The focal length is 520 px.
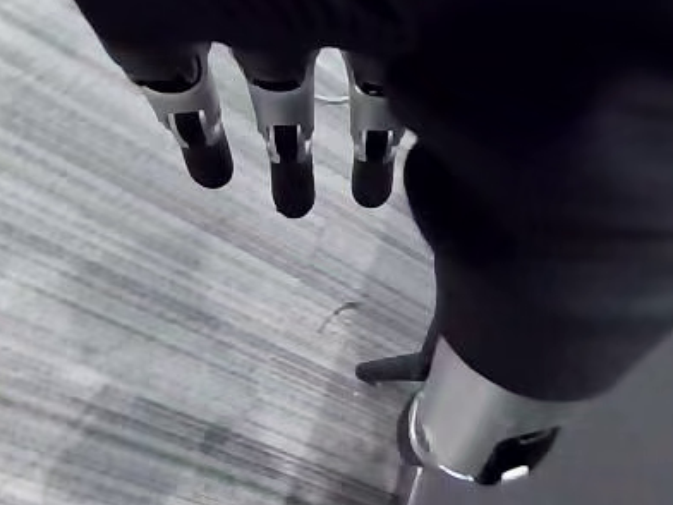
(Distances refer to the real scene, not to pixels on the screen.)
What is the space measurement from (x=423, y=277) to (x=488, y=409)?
672 millimetres

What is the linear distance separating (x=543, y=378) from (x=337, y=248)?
2.065ft

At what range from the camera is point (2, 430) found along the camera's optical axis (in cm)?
51.5

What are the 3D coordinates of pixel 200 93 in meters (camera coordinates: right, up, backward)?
(-0.035, 0.040, -0.139)

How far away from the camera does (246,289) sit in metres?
0.640

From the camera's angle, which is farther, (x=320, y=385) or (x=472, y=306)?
(x=320, y=385)

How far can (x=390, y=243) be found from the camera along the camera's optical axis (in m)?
0.744

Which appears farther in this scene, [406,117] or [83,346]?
[83,346]

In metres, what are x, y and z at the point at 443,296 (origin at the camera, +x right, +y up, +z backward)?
(0.017, -0.007, -0.082)

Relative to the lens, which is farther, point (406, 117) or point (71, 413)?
point (71, 413)

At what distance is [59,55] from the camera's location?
60.5 centimetres

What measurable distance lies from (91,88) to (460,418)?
63.1 centimetres

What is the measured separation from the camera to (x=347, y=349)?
0.680 metres

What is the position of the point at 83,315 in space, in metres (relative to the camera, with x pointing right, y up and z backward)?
(-0.266, -0.068, -0.561)

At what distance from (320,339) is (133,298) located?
227mm

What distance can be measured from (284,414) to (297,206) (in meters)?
0.483

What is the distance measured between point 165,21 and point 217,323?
21.98 inches

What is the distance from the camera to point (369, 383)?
68.0 centimetres

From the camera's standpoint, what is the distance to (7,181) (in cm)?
55.5

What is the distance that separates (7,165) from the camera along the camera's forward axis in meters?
0.558

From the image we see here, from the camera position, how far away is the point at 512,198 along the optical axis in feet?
0.197
